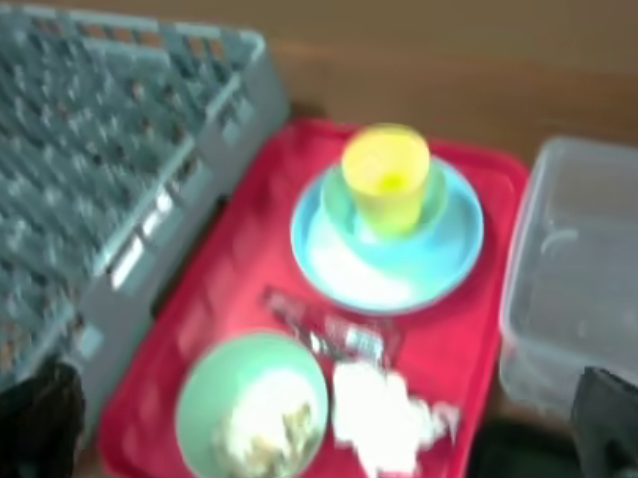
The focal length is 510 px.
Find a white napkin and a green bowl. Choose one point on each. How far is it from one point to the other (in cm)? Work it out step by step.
White napkin: at (387, 423), depth ≈ 37.6 cm
Green bowl: at (261, 352), depth ≈ 42.9 cm
Offset in the image plane ≈ 10.6 cm
Depth offset = 42.9 - 37.6 = 5.3 cm
Distance = sqrt(offset in the image plane^2 + depth offset^2) = sqrt(10.6^2 + 5.3^2) = 11.9 cm
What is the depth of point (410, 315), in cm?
45.5
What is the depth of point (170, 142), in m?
0.620
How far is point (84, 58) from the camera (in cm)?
70.9
